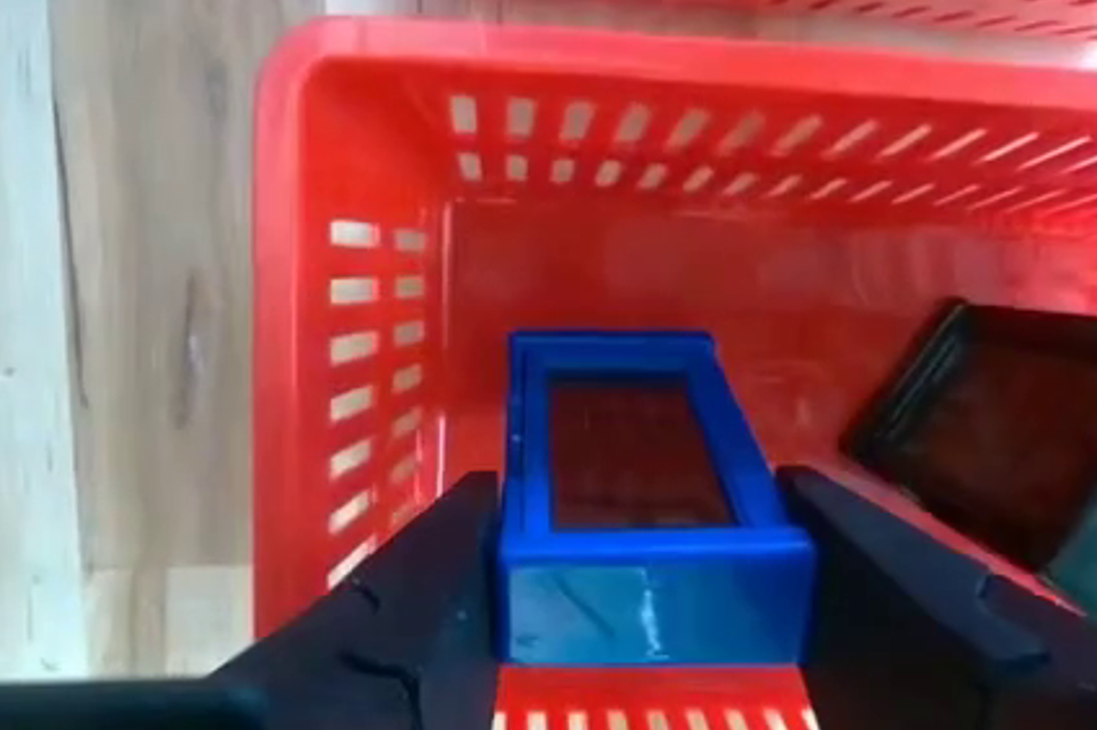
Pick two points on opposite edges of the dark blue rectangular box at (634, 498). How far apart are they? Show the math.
True size ~ 3.2 cm
Edge pixels: (503, 498), (777, 498)
Size in the image = 777 - 503 = 274 px
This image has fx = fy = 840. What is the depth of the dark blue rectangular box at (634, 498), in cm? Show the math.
Distance = focal length * true size / size in the image = 840 * 3.2 / 274 = 9.8 cm
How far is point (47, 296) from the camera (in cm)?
13.6
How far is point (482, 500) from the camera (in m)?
0.094
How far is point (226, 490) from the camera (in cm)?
14.3
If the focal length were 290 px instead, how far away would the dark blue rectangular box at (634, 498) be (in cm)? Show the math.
Distance = focal length * true size / size in the image = 290 * 3.2 / 274 = 3.4 cm
